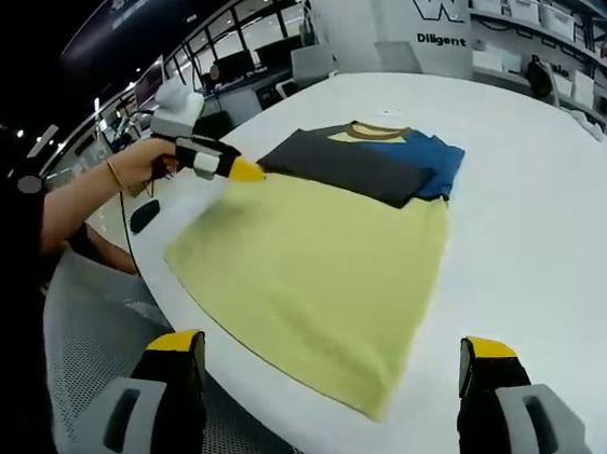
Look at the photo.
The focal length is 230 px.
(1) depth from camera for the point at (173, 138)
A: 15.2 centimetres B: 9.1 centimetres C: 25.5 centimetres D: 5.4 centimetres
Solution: C
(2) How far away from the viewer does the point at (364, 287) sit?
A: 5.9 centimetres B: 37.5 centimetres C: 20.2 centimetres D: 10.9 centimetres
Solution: C
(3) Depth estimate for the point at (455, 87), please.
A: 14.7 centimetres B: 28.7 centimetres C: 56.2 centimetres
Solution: C
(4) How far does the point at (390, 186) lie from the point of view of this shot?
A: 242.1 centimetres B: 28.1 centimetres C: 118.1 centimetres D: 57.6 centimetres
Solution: B
